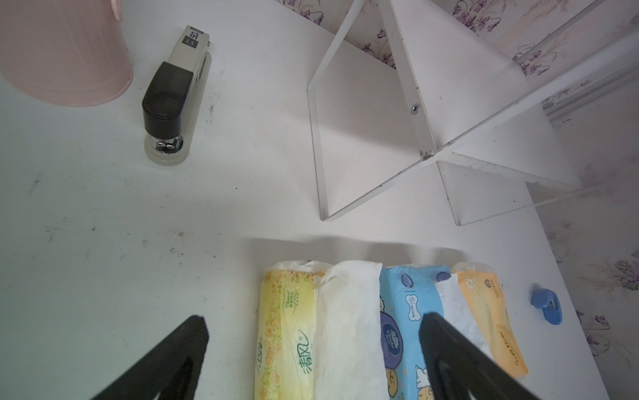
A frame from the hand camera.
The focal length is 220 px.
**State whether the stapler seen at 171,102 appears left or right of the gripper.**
left

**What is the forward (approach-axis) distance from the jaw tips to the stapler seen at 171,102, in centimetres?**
around 14.0 cm

